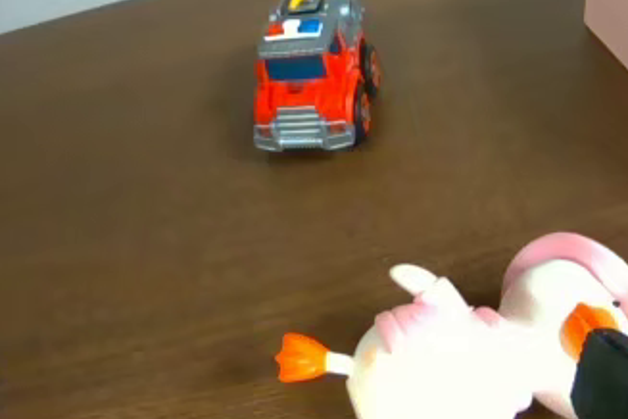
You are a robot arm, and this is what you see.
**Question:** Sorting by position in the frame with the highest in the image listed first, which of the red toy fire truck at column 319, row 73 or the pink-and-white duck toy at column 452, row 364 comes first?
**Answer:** The red toy fire truck.

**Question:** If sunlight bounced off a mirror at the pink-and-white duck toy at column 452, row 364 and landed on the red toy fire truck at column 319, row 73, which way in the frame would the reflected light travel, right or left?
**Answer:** Left.

